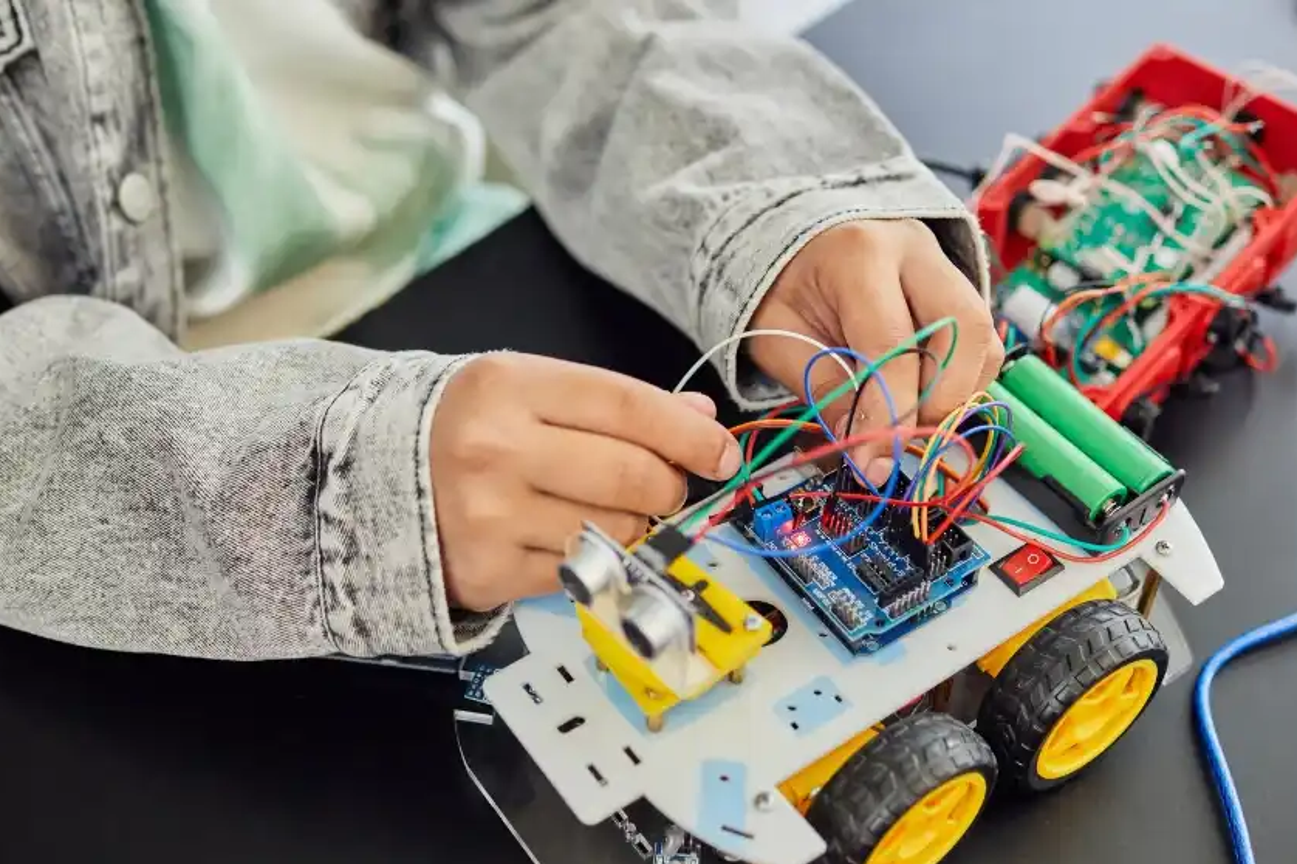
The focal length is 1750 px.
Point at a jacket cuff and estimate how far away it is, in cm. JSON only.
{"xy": [389, 517], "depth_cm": 53.5}
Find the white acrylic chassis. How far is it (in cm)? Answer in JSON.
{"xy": [774, 691], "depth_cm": 54.7}
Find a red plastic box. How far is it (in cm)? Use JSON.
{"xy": [1238, 271], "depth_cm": 68.4}
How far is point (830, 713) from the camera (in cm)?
54.1
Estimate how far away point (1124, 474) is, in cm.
58.8
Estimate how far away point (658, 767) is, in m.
0.529
